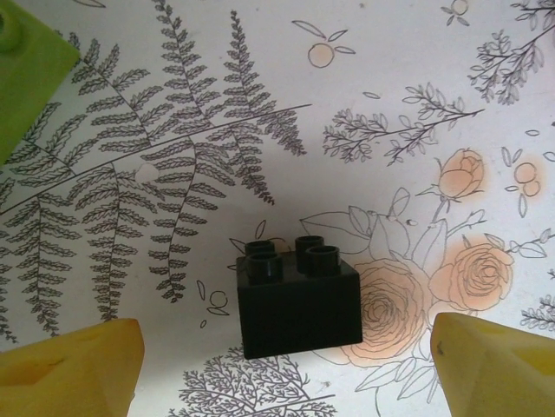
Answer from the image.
Rotate the picture 90 degrees clockwise. Does the small black plastic cube at 299,295 end up above or below the green lego at 37,58?
Below
If I tell someone standing where the camera is to look left of the small black plastic cube at 299,295 to find the green lego at 37,58, is that correct advice?
Yes
